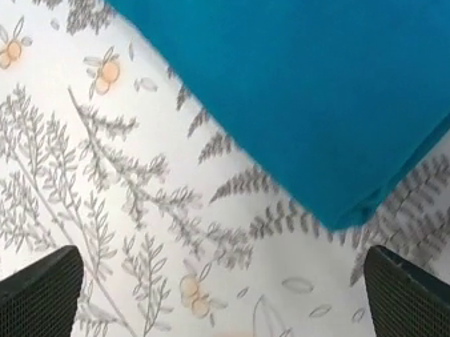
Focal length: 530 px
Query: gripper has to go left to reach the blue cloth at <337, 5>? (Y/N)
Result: N
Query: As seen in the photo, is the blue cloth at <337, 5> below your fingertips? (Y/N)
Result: N
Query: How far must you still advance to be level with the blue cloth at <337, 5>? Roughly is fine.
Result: 8 cm
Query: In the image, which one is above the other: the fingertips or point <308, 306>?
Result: the fingertips
